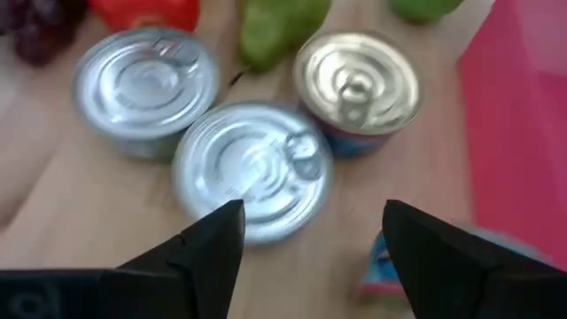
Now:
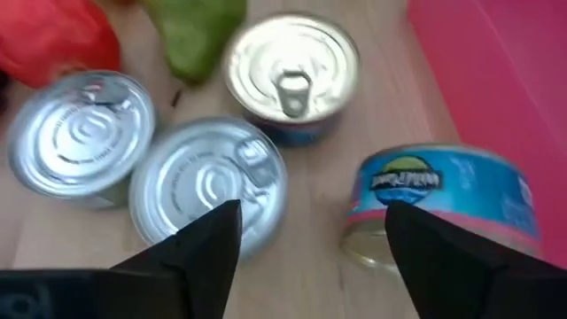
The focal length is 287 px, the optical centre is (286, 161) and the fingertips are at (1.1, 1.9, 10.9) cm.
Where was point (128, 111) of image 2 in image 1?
[192, 74]
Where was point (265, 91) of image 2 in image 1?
[327, 95]
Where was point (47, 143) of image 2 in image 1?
[109, 80]
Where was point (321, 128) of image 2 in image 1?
[370, 144]
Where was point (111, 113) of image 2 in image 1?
[176, 72]
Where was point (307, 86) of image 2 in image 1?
[368, 102]
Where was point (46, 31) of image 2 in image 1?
out of view
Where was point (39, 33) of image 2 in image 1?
out of view
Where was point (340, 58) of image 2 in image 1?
[404, 88]
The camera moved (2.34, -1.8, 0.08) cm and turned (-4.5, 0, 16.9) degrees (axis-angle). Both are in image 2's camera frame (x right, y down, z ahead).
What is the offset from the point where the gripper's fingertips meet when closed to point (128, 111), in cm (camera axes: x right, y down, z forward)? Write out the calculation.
Same point in image 1: (192, 74)
Lens distortion: small
Without the rotation = (192, 74) rotated by (4.5, 0, -16.9) degrees = (165, 81)
Disparity in x = 165 - 128 = 37 px
Pixels from centre = 165 - 286 = -121 px
Depth = (focal length × move right - pixels from centre × move ahead) / disparity = (287 × 2.34 - (-121) × 0.08) / 37 = (671.58 - (-9.68)) / 37 = 681.26 / 37 = 18.4 cm
Right of the camera = (x - centre x) × depth / focal length = (128 - 286) × 18.4 / 287 = -10.1 cm
Down from the camera = (y - centre y) × depth / focal length = (111 - 161) × 18.4 / 287 = -3.2 cm
Offset = (right, down, depth) - fingertips = (-10.1, -3.2, 18.4) - (1.1, 1.9, 10.9) = (-11.2, -5.1, 7.5) cm
Between the fingers? no
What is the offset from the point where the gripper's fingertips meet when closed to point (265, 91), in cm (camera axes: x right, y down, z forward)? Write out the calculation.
Same point in image 1: (327, 95)
Lens distortion: small
Without the rotation = (327, 95) rotated by (4.5, 0, -16.9) degrees = (303, 62)
Disparity in x = 303 - 265 = 38 px
Pixels from centre = 303 - 286 = 17 px
Depth = (focal length × move right - pixels from centre × move ahead) / disparity = (287 × 2.34 - 17 × 0.08) / 38 = (671.58 - 1.36) / 38 = 670.22 / 38 = 17.6 cm
Right of the camera = (x - centre x) × depth / focal length = (265 - 286) × 17.6 / 287 = -1.3 cm
Down from the camera = (y - centre y) × depth / focal length = (91 - 161) × 17.6 / 287 = -4.3 cm
Offset = (right, down, depth) - fingertips = (-1.3, -4.3, 17.6) - (1.1, 1.9, 10.9) = (-2.4, -6.2, 6.7) cm
Between the fingers? no
